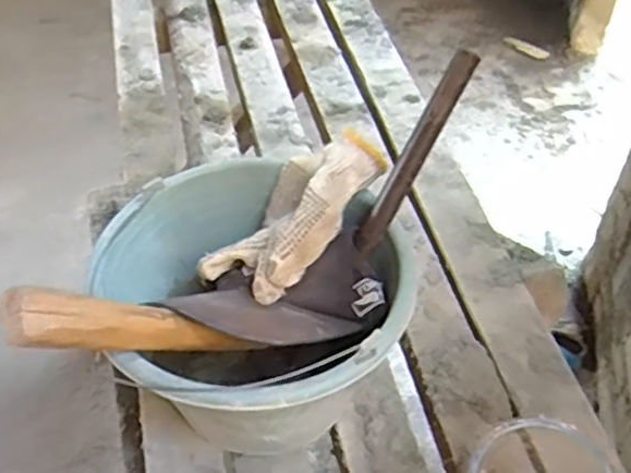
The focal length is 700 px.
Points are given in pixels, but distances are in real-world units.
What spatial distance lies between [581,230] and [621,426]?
753 millimetres

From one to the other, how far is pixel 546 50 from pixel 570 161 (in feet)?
1.94

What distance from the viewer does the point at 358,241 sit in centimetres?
56.9

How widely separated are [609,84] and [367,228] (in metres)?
2.22

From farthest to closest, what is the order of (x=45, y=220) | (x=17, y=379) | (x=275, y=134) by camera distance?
1. (x=45, y=220)
2. (x=17, y=379)
3. (x=275, y=134)

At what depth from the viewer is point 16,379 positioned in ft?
5.09

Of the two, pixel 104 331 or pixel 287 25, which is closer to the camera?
pixel 104 331

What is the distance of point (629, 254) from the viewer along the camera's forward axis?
1443 millimetres

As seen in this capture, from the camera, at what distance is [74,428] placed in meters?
1.51

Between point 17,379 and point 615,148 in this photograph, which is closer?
point 17,379

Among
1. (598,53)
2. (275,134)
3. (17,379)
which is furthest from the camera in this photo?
(598,53)

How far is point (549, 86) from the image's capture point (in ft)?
8.02

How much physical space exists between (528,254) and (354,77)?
384 mm

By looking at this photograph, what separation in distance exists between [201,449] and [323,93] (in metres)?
0.56

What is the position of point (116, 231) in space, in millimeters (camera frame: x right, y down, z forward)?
(-160, -4, 570)

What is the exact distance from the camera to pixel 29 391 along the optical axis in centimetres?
154.6

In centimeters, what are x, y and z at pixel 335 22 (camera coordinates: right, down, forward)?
(3.2, -34.3, 112.3)

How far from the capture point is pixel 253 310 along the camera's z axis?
535mm

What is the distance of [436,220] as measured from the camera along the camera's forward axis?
80.7 centimetres

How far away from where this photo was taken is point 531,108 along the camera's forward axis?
2370 mm

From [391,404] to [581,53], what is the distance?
226.0 centimetres

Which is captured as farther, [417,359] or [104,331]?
[417,359]

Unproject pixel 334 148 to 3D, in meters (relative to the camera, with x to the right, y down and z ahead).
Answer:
(0.016, -0.076, 0.612)
